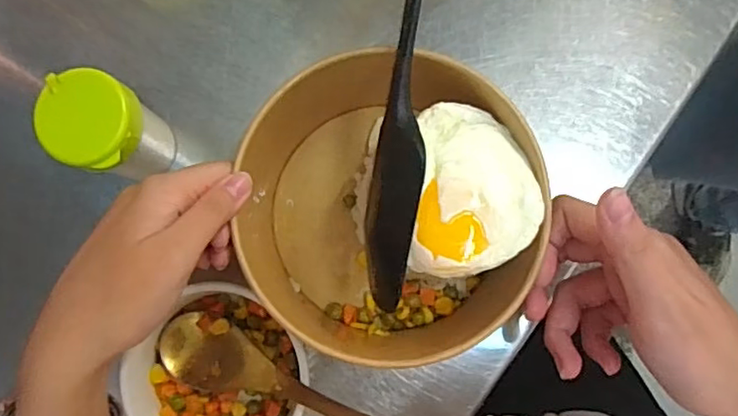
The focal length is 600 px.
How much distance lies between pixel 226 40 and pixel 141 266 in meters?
0.184

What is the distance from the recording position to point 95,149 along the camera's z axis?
0.915 feet

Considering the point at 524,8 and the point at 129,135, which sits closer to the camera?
the point at 129,135

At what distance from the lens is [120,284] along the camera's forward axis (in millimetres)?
231

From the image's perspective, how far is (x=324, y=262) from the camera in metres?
0.348

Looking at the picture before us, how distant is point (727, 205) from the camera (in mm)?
1083

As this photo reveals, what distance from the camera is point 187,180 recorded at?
26.4 centimetres

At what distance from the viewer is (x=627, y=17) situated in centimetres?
36.4

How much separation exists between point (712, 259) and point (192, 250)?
1.181 meters

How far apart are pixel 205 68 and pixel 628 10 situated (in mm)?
253

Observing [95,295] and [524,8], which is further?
[524,8]

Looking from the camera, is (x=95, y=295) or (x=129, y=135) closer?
(x=95, y=295)

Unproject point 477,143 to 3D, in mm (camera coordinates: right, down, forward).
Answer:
(50, -30, 282)

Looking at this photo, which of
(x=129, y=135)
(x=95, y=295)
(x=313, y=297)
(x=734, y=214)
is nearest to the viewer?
(x=95, y=295)

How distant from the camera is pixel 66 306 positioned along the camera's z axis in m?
0.229

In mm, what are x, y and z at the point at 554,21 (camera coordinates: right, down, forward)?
(109, -110, 366)

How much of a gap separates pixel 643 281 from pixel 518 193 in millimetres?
63

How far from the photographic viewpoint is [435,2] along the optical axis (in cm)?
35.8

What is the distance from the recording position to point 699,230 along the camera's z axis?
116.4cm

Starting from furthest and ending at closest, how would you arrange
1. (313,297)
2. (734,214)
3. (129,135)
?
(734,214) → (313,297) → (129,135)

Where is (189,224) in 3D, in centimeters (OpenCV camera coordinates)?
(-7.7, 0.7, 25.0)

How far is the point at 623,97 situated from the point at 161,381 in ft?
1.019

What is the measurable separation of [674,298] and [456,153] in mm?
105
